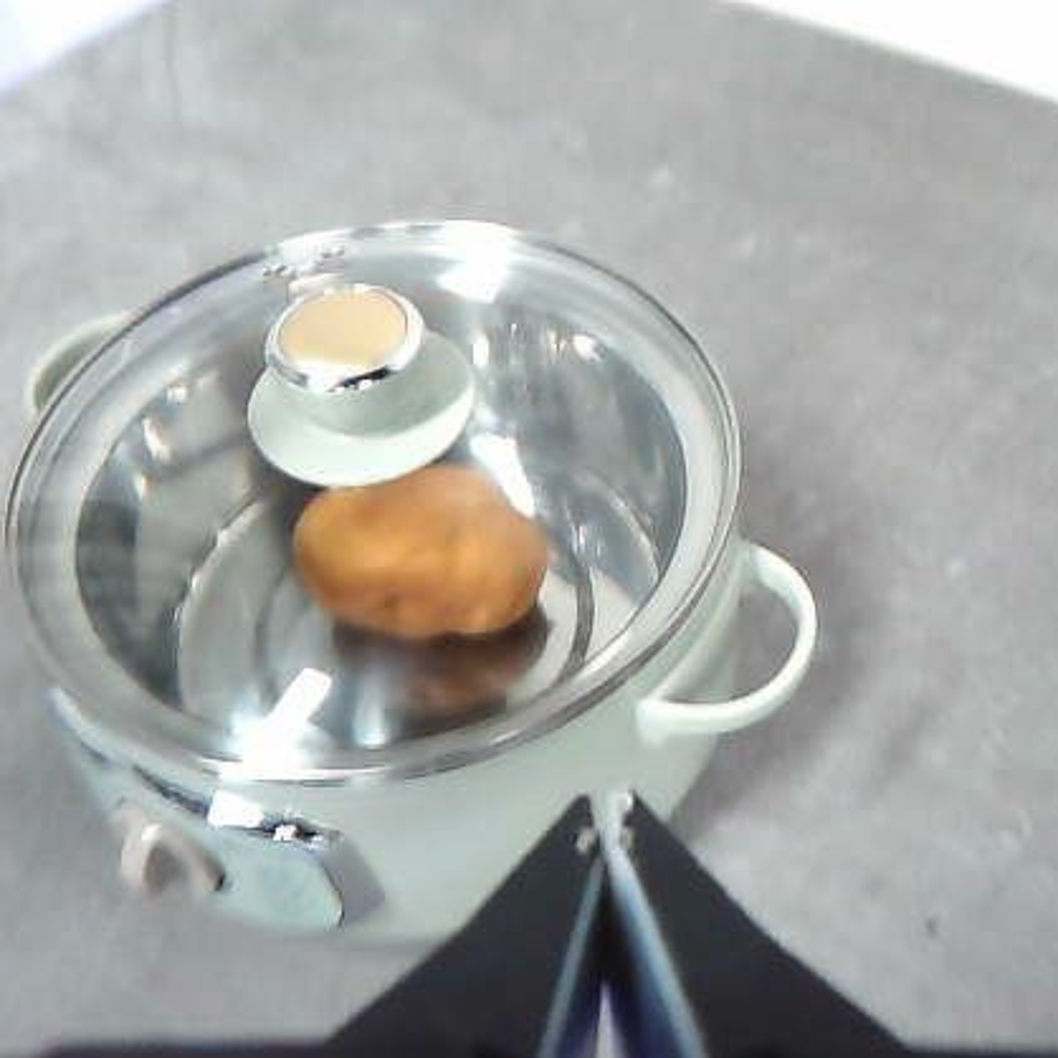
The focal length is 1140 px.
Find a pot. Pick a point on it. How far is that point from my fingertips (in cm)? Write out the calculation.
Where the fingertips would meet: at (606, 824), depth ≈ 13.4 cm
Pot: at (302, 770), depth ≈ 31.5 cm
Forward = object depth − fingertip depth = 31.5 − 13.4 = 18.1 cm
Right of the fingertips ≈ -8.4 cm
Down from the fingertips ≈ 2.0 cm
Distance = √(forward² + right² + down²) = √(18.1² + (-8.4)² + 2.0²) = 20.1 cm
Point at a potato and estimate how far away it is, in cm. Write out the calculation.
Location: (421, 555)
Edges: (297, 563), (544, 543)
Size in the image = √((544 − 297)² + (563 − 543)²) = 248 px
Real size ≈ 9.0 cm
Depth = focal length × real size ÷ size in the image = 1140 × 9.0 ÷ 248 = 41.4 cm
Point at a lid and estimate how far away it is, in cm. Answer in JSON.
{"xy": [178, 626], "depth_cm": 44.6}
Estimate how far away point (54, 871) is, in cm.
44.5
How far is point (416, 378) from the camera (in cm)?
33.5
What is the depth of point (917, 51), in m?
0.759
